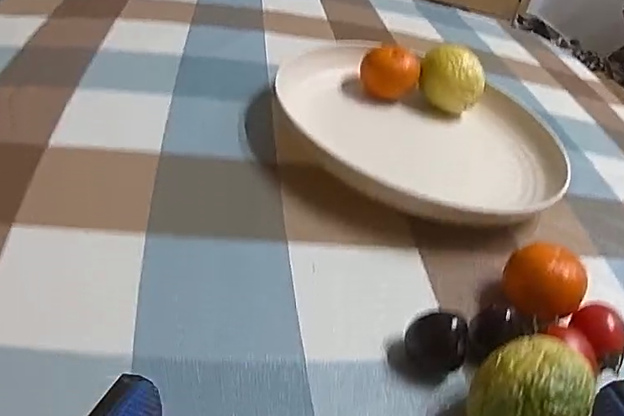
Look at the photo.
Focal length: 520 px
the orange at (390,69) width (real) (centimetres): 4.2
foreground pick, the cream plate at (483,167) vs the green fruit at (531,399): green fruit
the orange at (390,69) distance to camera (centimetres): 34.9
